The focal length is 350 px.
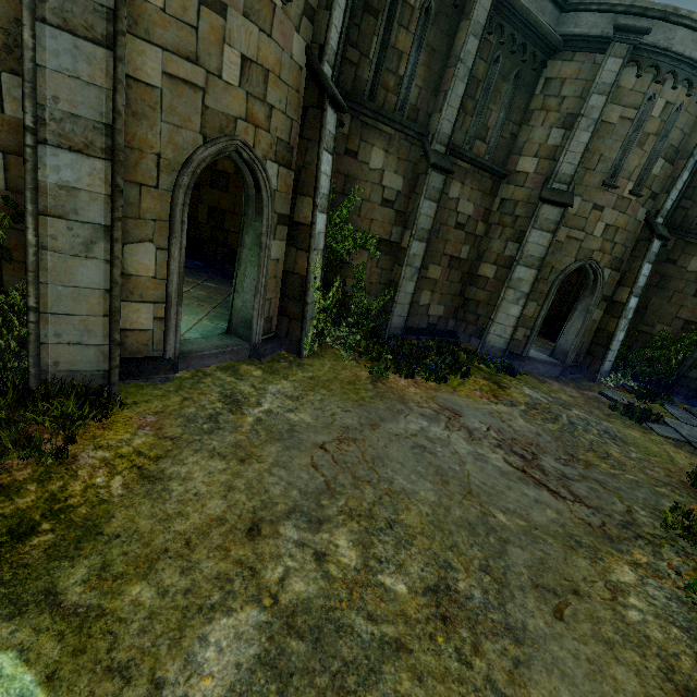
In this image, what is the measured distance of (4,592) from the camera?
2.69 meters

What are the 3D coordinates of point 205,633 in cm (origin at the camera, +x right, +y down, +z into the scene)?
(-114, 226, 277)

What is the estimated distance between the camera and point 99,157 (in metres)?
4.26

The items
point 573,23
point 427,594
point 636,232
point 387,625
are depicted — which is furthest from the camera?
point 636,232

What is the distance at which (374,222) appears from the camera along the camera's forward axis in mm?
9977

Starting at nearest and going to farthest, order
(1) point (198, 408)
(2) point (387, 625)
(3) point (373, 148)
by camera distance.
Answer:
(2) point (387, 625) → (1) point (198, 408) → (3) point (373, 148)

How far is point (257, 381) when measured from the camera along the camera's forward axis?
684 cm

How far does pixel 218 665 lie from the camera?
8.55 feet

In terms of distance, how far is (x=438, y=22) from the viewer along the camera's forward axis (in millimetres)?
8703

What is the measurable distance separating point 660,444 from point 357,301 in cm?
886

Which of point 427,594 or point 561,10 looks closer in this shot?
point 427,594

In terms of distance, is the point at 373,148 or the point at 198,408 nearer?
the point at 198,408

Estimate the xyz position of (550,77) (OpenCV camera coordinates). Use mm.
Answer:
(6195, -8300, 10688)

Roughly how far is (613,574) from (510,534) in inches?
45.6

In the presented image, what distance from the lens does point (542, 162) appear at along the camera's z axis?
11.2 metres

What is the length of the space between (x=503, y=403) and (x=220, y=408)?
21.7 ft

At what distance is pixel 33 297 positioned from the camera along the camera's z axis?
435 centimetres

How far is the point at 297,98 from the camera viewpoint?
21.7 ft

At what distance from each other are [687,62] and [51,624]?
55.8 feet

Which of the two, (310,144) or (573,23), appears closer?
(310,144)

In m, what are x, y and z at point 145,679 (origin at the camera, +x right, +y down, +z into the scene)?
(-1.42, 2.32, 2.44)

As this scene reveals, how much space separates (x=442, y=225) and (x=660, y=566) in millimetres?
9634

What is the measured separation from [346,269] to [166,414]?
6.45 meters
